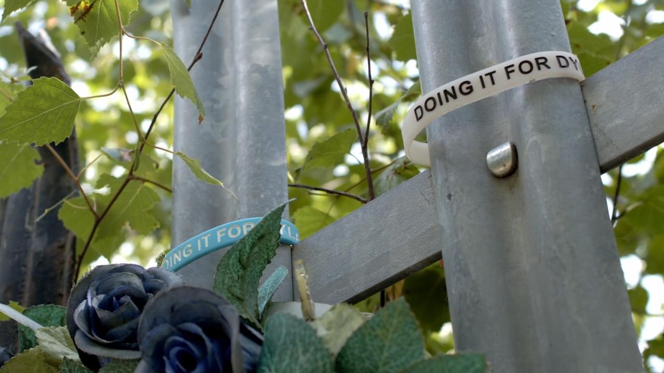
What is the longest measurement of the white silicone wristband seen at (482, 90), in inches?
~3.1 inches
Of the blue silicone wristband seen at (221, 241) and the blue artificial rose seen at (196, 335), which lies nearer to the camera?
The blue artificial rose
The white silicone wristband seen at (482, 90) and the thin twig seen at (369, 117): which one is nearer to the camera?
The white silicone wristband
Planning a pinch grasp on the white silicone wristband seen at (482, 90): how wide is it, in inches?
~0.4 inches
From this photo, how wide is the blue silicone wristband seen at (221, 241), in inches?
~0.4 inches
